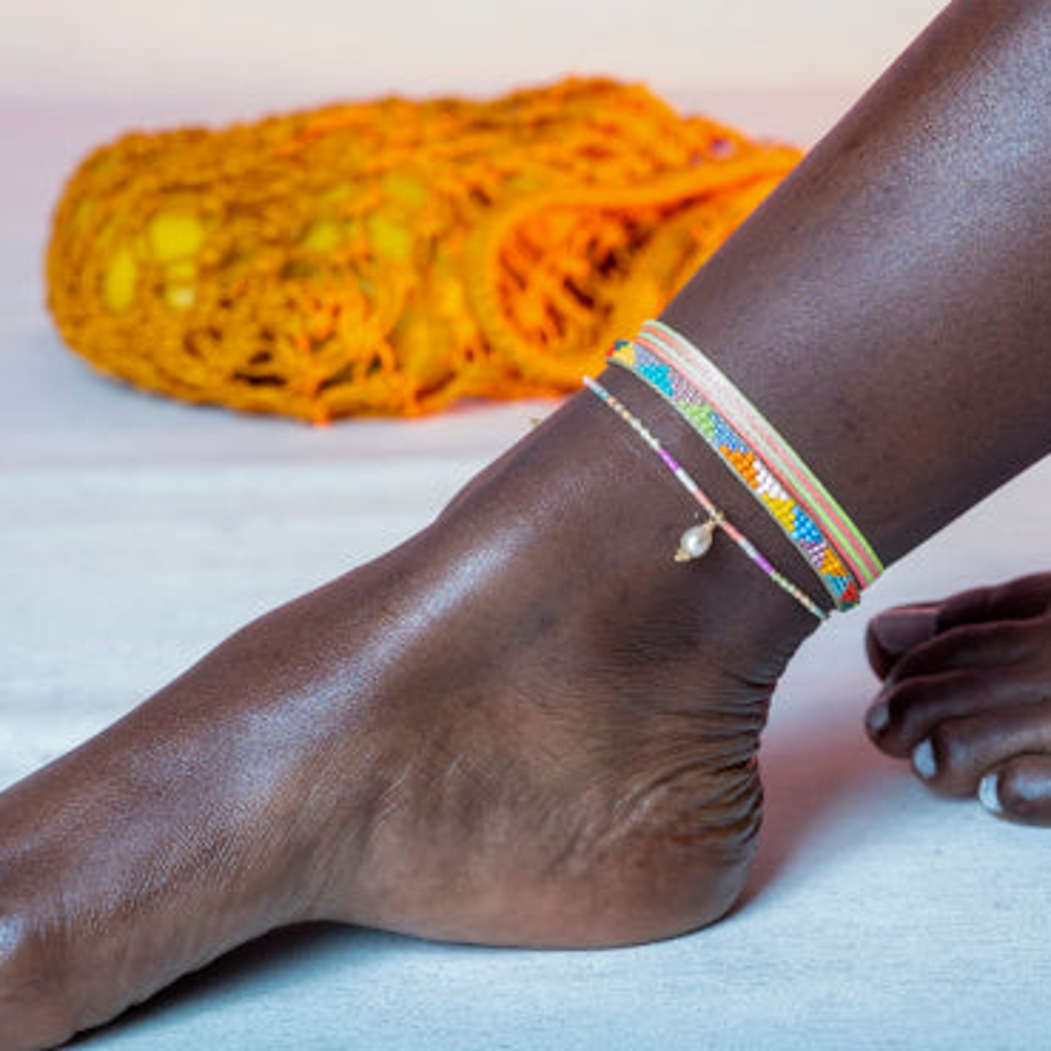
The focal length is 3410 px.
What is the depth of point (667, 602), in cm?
76.2
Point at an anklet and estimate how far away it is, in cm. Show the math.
Location: (756, 457)
Opposite edges: (642, 326), (867, 582)
Span in pixels = sqrt((867 - 642)**2 + (582 - 326)**2) = 341 px
True span ~ 7.5 cm
Distance from the camera = focal length * true span / span in pixels = 3410 * 7.5 / 341 = 75.0 cm
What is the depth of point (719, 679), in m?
0.778
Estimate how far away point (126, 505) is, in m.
1.063
